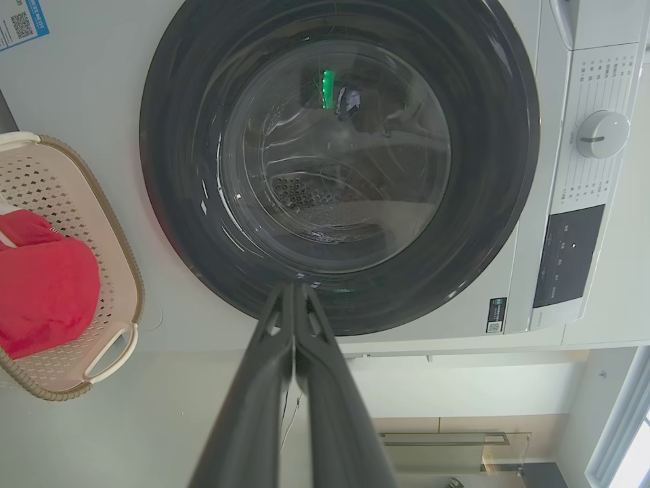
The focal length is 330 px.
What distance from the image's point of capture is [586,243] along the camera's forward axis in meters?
0.50

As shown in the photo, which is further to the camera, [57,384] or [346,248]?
[346,248]

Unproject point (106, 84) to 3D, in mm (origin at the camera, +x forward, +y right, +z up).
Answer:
(378, -261, 192)

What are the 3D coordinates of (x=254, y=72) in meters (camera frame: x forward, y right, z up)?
(0.395, -0.084, 0.205)

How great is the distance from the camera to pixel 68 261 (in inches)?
14.80

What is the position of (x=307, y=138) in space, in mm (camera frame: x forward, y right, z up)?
(456, -23, 143)

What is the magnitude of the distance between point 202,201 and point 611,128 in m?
0.53

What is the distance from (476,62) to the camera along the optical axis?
0.37 meters

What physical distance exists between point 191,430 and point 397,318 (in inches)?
24.34

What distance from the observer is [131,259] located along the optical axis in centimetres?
45.4

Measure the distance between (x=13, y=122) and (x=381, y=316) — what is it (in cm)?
54.8

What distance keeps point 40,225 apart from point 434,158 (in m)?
0.50

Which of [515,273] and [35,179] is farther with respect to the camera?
[515,273]

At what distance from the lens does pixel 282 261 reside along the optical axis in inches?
18.94

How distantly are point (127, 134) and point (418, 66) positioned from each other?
364 millimetres

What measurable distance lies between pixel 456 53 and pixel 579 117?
19.8cm

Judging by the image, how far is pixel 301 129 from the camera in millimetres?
451

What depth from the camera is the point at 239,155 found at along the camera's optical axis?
44.7 cm

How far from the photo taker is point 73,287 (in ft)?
1.26

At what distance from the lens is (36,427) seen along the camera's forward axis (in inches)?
15.79
